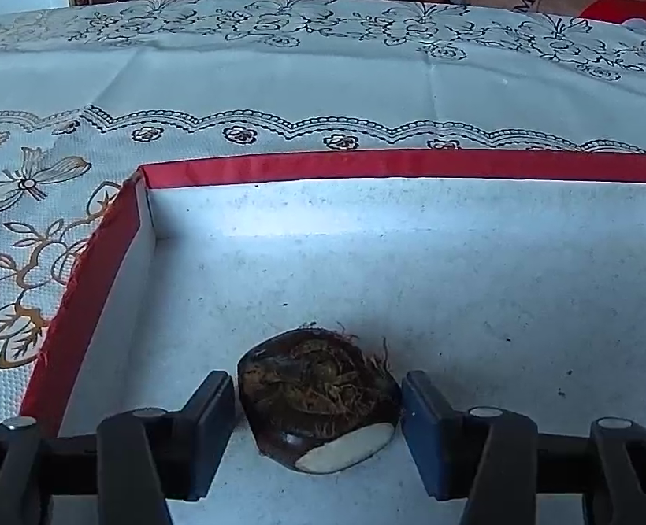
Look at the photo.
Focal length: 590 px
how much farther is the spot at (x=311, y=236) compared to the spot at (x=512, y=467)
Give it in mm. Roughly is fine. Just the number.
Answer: 149
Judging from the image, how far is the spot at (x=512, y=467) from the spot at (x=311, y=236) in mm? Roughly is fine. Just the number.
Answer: 158
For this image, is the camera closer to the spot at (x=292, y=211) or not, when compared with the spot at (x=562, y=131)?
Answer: Yep.
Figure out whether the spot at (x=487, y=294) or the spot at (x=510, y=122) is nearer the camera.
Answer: spot at (x=487, y=294)
